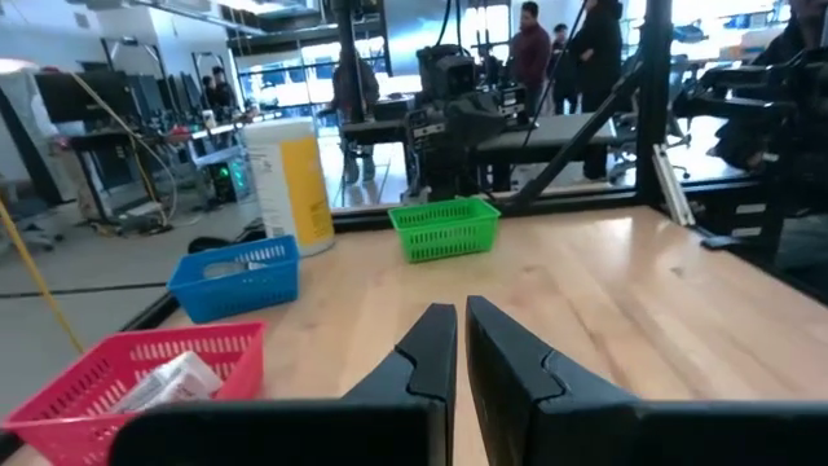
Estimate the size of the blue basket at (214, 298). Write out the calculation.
Actual span ≈ 14.1 cm
Edge pixels: (173, 294), (297, 264)
Apparent span = √((297 − 173)² + (294 − 264)²) = 128 px
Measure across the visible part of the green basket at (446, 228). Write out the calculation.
Actual span ≈ 13.9 cm
Edge pixels: (400, 236), (496, 222)
Apparent span = √((496 − 400)² + (236 − 222)²) = 97 px
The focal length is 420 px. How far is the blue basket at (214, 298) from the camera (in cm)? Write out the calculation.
Distance from the camera = focal length × actual span ÷ apparent span = 420 × 14.1 ÷ 128 = 46.3 cm
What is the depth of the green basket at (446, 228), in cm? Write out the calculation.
Distance from the camera = focal length × actual span ÷ apparent span = 420 × 13.9 ÷ 97 = 60.2 cm
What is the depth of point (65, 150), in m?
3.636
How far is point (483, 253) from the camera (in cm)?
61.7
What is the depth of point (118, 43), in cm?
400.7
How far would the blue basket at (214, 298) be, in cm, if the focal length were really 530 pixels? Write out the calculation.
Distance from the camera = focal length × actual span ÷ apparent span = 530 × 14.1 ÷ 128 = 58.4 cm
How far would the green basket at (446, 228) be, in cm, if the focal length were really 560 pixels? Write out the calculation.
Distance from the camera = focal length × actual span ÷ apparent span = 560 × 13.9 ÷ 97 = 80.2 cm
